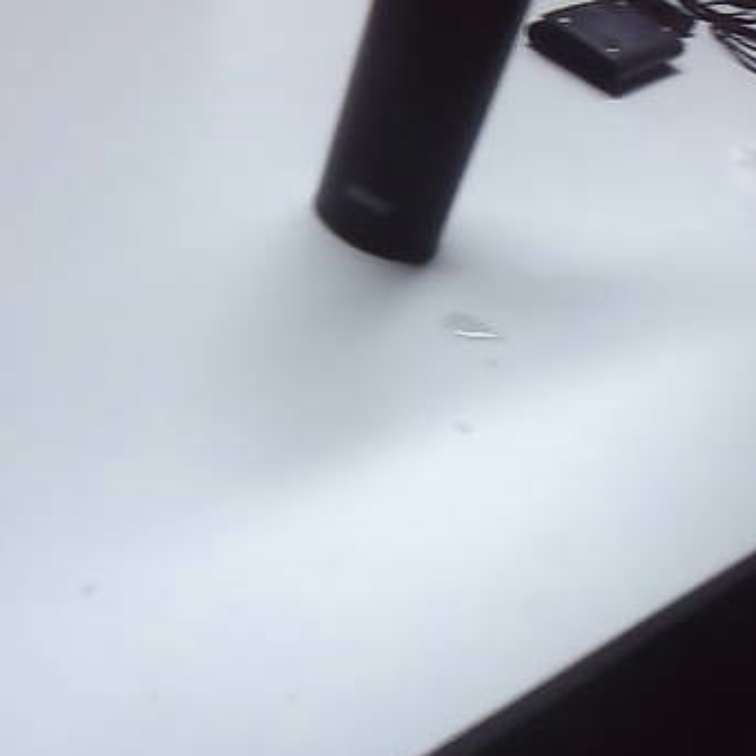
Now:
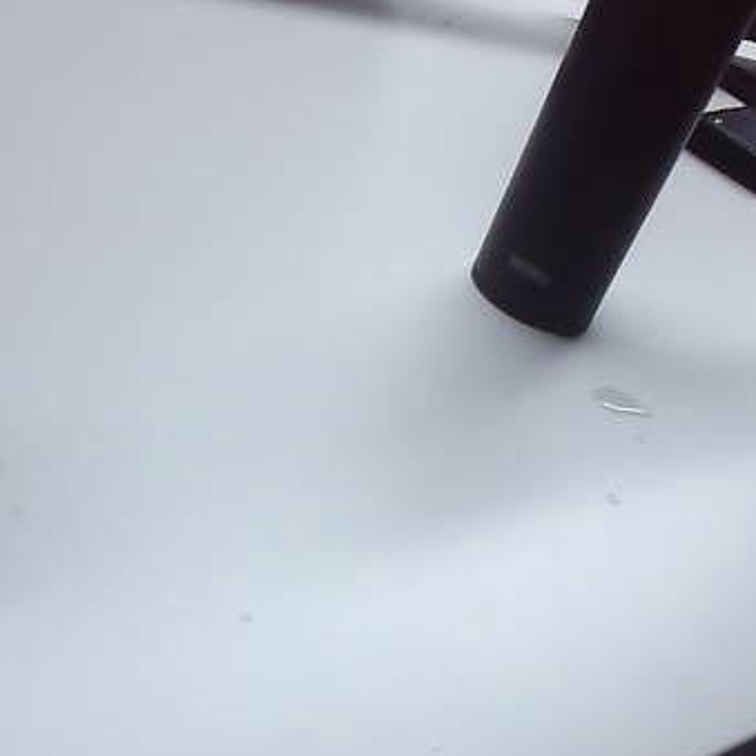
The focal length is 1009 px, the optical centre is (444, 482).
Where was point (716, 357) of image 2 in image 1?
[568, 270]
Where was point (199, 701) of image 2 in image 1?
[42, 680]
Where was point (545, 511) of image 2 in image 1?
[396, 447]
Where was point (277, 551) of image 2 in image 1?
[118, 518]
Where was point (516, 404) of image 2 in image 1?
[364, 339]
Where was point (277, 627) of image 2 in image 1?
[121, 596]
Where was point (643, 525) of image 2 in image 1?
[495, 449]
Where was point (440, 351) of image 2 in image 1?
[283, 290]
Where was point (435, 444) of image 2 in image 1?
[281, 389]
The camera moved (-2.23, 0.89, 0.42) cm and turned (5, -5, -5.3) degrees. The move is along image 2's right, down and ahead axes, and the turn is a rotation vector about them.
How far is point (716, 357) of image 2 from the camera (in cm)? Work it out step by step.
Same point in image 1: (568, 270)
Lens distortion: small
With the camera's turn undone = (568, 270) rotated by (-5, 5, 5.3) degrees = (671, 374)
Shift in x = 671 - 716 = -45 px
Pixels from centre = 671 - 444 = 227 px
Depth = (focal length * move right - pixels from centre * move ahead) / shift = (1009 * (-2.23) - 227 * 0.42) / (-45) = (-2250.07 - 95.34) / (-45) = -2345.41 / (-45) = 52.1 cm
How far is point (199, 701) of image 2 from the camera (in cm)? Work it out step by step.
Same point in image 1: (42, 680)
Lens distortion: small
With the camera's turn undone = (42, 680) rotated by (-5, 5, 5.3) degrees = (114, 732)
Shift in x = 114 - 199 = -85 px
Pixels from centre = 114 - 444 = -330 px
Depth = (focal length * move right - pixels from centre * move ahead) / shift = (1009 * (-2.23) - (-330) * 0.42) / (-85) = (-2250.07 - (-138.6)) / (-85) = -2111.47 / (-85) = 24.8 cm
